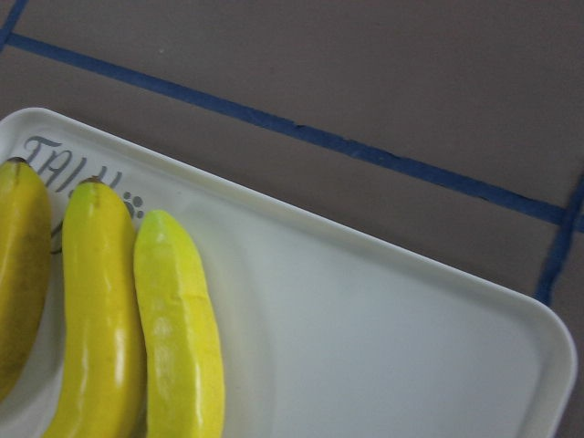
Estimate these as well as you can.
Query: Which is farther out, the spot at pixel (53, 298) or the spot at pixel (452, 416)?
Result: the spot at pixel (53, 298)
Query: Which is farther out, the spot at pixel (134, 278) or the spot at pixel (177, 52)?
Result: the spot at pixel (177, 52)
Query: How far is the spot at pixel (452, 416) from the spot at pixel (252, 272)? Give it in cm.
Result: about 13.3 centimeters
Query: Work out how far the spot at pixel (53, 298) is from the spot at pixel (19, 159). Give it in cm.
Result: about 9.0 centimeters
